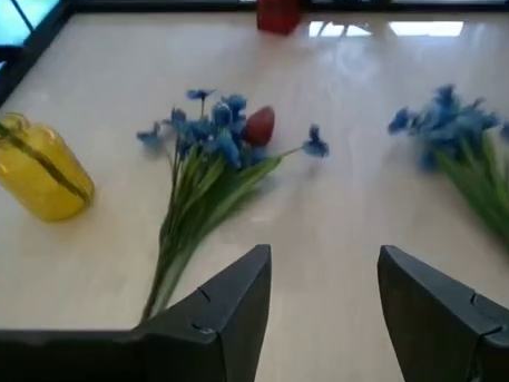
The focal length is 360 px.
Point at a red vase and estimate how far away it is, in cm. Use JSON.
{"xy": [286, 17], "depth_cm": 53.5}
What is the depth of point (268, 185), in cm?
37.3
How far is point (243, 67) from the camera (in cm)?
49.7
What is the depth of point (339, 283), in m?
0.308
